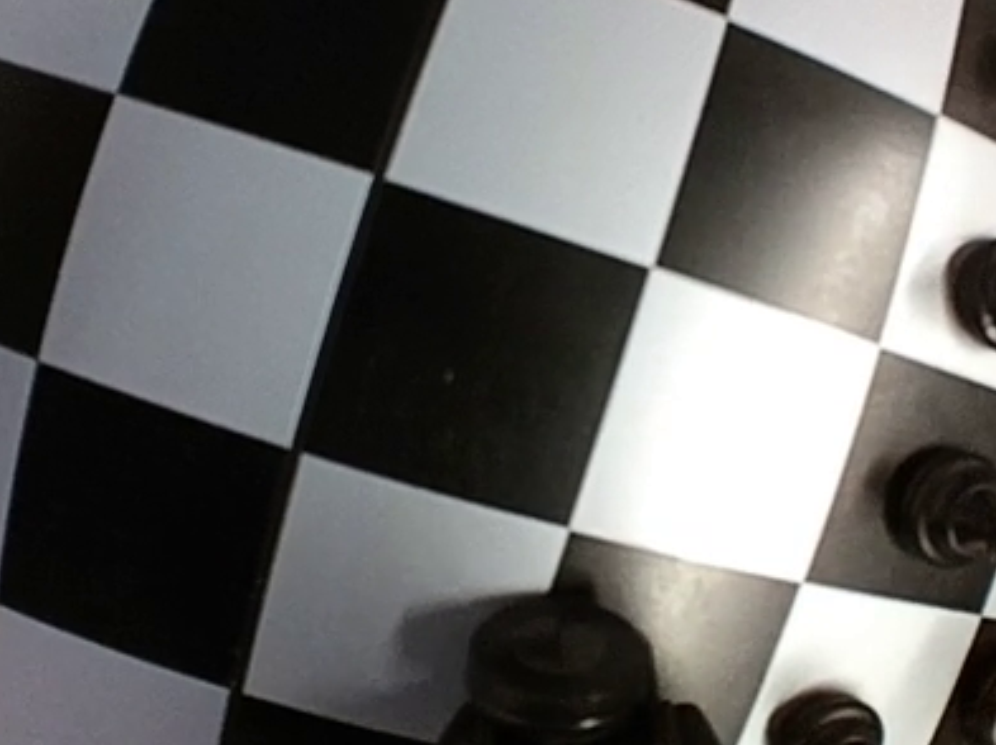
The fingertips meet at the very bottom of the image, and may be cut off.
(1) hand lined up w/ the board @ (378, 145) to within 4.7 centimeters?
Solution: No.
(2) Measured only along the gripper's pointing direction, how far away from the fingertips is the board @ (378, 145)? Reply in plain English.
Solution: Only counting the approach direction, the board @ (378, 145) is forward of the fingertip plane by 2.7 centimeters.
